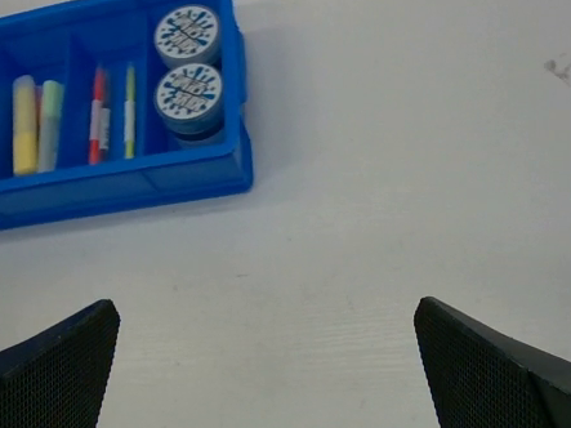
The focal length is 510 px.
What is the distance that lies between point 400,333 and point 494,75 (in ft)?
0.850

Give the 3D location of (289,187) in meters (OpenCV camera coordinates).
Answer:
(0.003, -0.024, 0.473)

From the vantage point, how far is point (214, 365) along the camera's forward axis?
418 mm

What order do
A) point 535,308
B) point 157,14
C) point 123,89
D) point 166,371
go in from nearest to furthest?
point 535,308 → point 166,371 → point 157,14 → point 123,89

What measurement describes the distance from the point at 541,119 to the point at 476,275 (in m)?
0.158

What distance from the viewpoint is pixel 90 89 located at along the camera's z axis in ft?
1.741

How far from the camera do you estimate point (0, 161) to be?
48.9cm

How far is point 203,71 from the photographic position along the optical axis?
0.447 metres

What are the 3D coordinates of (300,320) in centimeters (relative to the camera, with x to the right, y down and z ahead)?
(1.3, 8.9, 42.2)

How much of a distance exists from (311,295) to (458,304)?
119 mm

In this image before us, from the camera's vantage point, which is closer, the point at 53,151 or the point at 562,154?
the point at 562,154

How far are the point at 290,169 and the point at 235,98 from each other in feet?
0.300

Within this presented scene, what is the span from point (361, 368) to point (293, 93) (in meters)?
0.273

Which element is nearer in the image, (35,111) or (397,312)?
(397,312)

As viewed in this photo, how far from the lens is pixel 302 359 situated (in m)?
0.409

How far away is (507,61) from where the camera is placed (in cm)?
48.6

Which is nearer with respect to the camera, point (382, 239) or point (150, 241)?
point (382, 239)

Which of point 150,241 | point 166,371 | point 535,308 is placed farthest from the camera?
point 150,241

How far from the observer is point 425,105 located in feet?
1.584

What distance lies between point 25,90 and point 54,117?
50 millimetres

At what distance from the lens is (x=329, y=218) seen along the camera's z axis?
453 millimetres

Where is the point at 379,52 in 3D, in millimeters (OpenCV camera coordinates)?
(93, -161, 515)

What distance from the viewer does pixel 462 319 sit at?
0.121m
